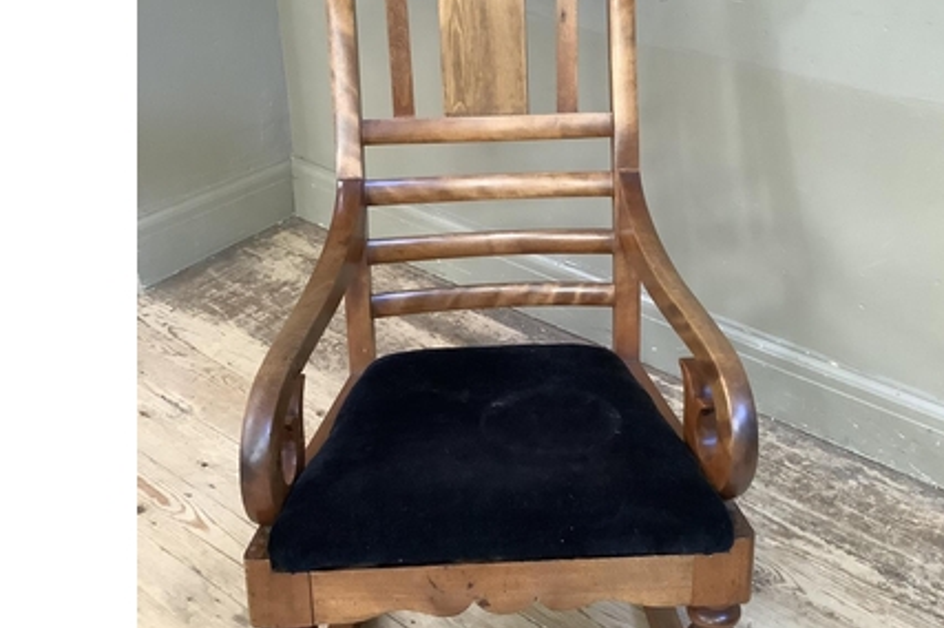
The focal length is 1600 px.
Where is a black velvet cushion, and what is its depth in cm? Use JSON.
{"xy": [496, 465], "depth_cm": 175.0}
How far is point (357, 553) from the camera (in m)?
1.68
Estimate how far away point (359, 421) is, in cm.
183.2
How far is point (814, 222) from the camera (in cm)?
233.4
